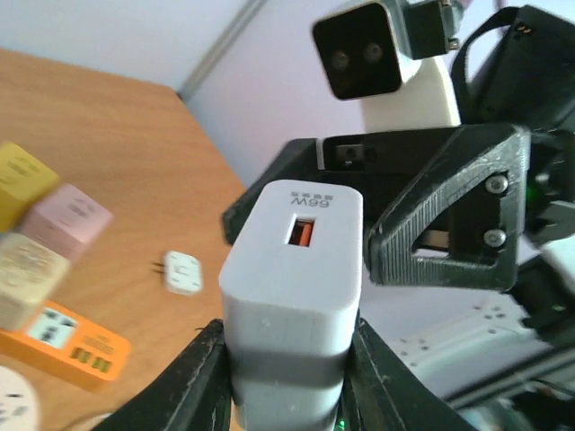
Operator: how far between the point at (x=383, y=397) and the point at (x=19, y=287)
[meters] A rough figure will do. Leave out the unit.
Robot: 0.33
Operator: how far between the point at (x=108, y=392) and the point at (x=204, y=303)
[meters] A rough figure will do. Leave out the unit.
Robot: 0.19
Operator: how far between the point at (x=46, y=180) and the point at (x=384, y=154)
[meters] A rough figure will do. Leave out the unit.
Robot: 0.37
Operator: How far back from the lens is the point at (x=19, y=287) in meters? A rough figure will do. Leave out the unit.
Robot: 0.29
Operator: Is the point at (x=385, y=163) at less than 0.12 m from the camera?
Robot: no
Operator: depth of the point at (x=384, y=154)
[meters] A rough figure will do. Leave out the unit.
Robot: 0.17
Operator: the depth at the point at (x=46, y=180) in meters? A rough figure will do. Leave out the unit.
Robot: 0.37
